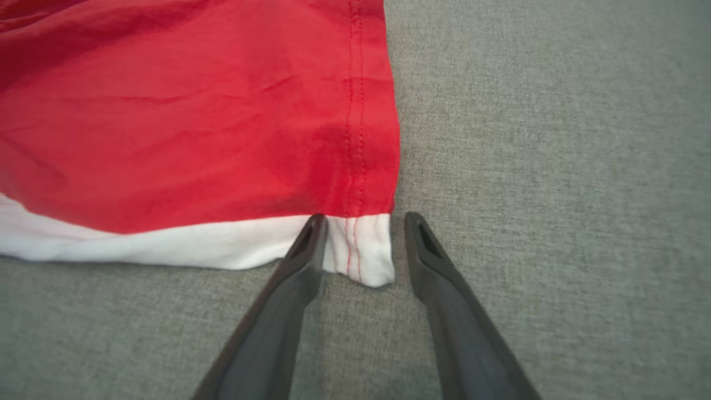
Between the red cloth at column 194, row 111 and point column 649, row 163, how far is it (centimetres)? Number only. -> 18.9
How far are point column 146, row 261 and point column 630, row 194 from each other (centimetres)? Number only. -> 17.4
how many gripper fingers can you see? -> there are two gripper fingers in view.
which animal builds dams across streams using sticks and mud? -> beavers build dams out of sticks and mud.
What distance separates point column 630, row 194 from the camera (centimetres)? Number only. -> 9.2
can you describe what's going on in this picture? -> a piece of red fabric with a white border is lying on a grey surface. two dark gripper fingers reach in from the bottom, on either side of a corner of the fabric.
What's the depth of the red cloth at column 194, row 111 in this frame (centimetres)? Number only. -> 12.7
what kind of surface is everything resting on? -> it's a plain grey surface that looks like woven fabric.
